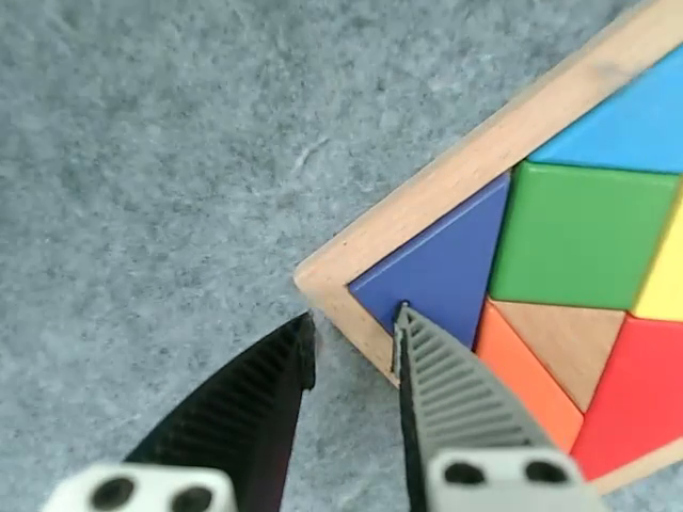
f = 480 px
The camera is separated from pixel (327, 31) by 4 inches.
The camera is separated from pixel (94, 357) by 6 inches.
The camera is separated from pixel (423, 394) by 4 inches.
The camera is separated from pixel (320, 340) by 6 inches.
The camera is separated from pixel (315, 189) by 5 inches.
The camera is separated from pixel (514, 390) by 5 inches.
